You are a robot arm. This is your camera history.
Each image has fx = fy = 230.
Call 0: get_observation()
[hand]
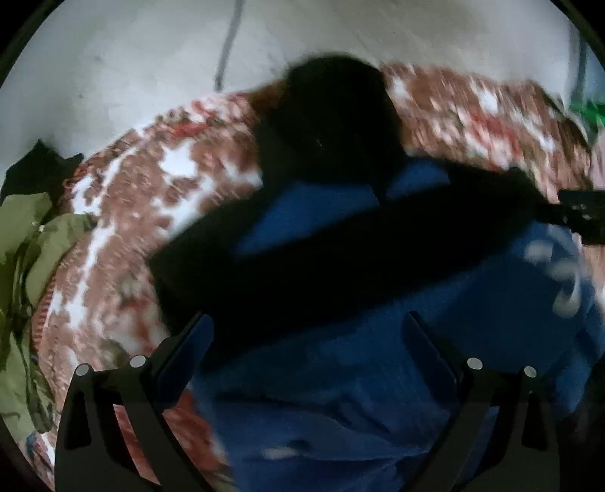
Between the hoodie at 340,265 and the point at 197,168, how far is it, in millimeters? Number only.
298
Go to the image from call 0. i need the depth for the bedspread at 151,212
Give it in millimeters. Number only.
311
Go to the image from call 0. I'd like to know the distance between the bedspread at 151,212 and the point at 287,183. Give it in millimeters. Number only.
233
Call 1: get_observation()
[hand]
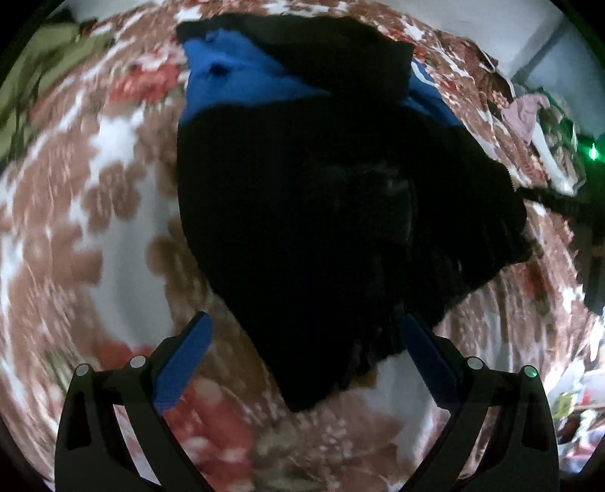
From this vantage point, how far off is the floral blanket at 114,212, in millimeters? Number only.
170
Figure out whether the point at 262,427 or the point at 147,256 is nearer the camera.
point at 262,427
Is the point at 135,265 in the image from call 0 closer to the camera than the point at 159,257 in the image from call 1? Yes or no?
no
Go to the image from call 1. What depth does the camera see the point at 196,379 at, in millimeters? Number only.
144
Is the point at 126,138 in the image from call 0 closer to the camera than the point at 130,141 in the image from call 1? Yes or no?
no
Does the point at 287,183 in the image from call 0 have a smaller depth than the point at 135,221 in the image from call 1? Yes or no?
no
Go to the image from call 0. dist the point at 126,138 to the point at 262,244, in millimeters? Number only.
575
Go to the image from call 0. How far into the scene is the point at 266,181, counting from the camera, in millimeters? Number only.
264
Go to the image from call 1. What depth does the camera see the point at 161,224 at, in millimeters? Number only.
175
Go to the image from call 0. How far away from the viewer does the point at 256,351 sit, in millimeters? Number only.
159
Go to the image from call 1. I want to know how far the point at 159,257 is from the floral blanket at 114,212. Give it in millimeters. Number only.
79
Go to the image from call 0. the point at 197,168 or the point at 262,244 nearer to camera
point at 262,244
